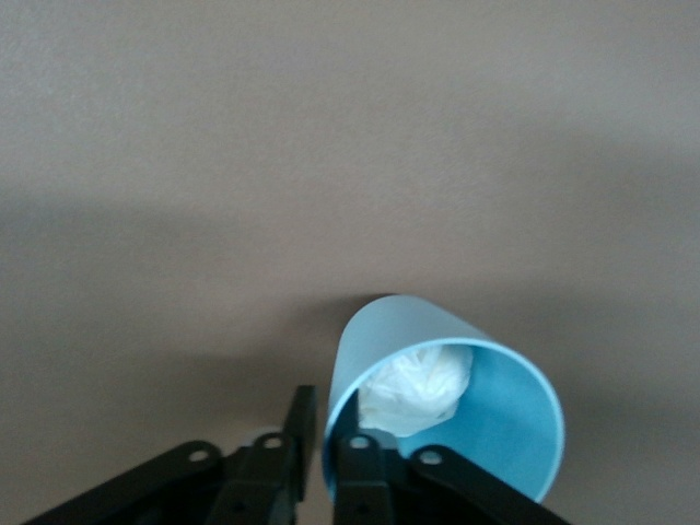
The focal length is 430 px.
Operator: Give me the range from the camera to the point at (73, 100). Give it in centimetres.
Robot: Roughly 17.5 centimetres.
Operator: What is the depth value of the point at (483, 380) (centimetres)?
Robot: Roughly 18.2 centimetres.
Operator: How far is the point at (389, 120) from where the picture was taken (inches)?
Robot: Roughly 7.7 inches.
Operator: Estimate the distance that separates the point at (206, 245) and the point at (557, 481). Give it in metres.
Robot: Roughly 0.231 metres.
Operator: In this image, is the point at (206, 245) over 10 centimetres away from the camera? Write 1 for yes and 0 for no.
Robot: 1
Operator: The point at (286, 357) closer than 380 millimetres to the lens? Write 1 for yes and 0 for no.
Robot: 1
